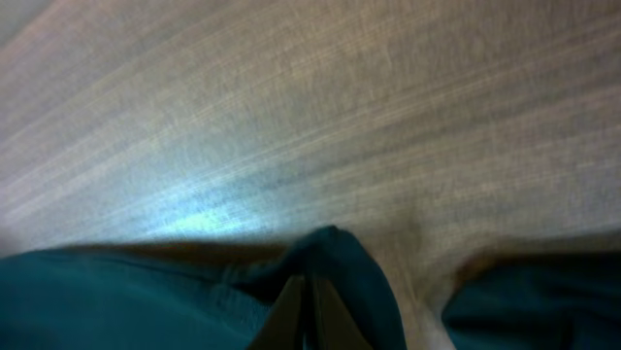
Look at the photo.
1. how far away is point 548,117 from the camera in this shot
About 13.7 cm.
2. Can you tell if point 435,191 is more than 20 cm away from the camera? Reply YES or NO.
NO.
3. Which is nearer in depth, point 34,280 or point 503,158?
Point 503,158.
